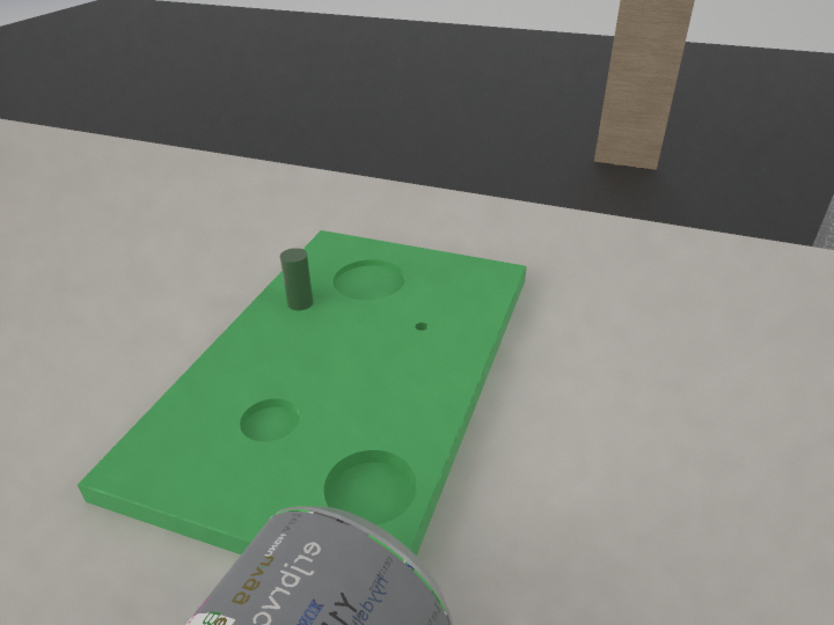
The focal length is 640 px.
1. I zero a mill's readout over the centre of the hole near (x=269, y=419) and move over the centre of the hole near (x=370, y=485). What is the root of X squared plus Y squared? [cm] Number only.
4.7
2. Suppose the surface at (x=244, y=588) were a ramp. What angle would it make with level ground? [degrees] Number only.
25
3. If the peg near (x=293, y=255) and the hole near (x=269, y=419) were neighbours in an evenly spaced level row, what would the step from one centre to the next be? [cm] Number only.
7.1
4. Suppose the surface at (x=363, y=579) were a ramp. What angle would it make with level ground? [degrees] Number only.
20
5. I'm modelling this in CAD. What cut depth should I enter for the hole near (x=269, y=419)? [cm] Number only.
0.4
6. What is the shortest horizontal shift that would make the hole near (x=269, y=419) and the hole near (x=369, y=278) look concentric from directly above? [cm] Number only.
9.4
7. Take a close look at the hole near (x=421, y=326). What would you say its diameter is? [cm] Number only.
0.6
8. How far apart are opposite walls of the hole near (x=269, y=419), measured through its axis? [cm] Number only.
2.1
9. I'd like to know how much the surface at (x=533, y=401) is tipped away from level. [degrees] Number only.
0
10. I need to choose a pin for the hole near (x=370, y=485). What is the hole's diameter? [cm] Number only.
2.9
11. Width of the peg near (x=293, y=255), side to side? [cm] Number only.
1.1
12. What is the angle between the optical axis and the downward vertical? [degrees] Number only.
53
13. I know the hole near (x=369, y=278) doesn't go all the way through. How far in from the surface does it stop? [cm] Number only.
0.3
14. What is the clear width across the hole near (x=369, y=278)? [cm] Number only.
3.4
